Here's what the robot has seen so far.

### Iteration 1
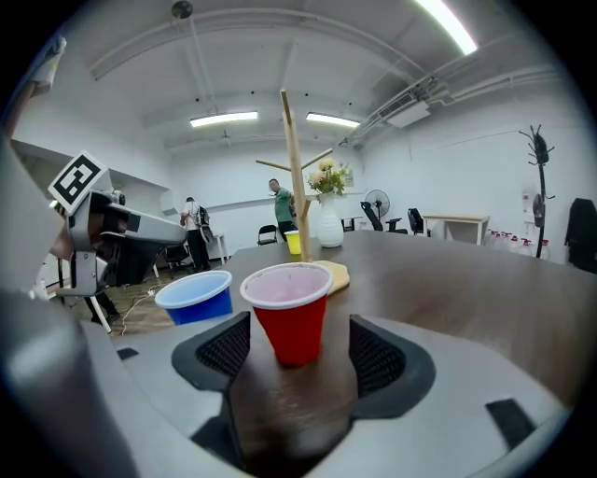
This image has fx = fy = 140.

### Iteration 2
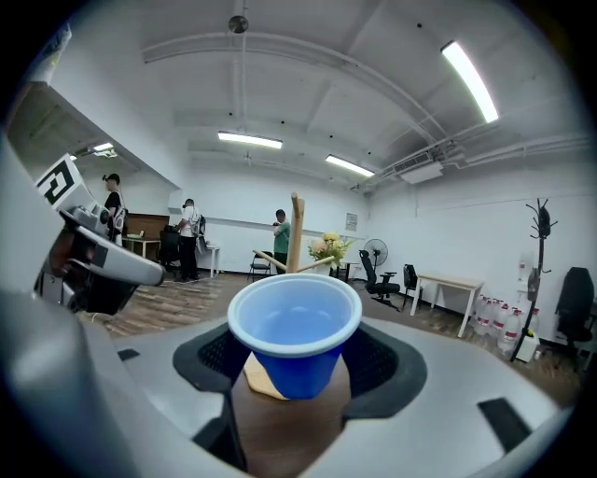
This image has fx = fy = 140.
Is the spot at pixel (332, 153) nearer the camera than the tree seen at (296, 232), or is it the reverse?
the tree seen at (296, 232)
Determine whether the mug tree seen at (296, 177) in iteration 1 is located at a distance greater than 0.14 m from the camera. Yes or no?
yes
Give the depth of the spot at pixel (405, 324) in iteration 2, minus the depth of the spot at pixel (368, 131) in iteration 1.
-2.8 m
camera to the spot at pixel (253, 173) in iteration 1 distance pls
3.3 m
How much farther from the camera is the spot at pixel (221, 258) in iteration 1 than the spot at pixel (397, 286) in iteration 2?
1.1 m
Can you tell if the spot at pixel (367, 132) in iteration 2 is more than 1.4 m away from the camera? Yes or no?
yes
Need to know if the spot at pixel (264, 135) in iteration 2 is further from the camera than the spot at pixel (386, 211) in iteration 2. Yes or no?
no
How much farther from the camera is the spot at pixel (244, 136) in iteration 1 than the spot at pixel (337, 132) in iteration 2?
0.4 m
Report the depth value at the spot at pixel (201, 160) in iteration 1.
2.9 m
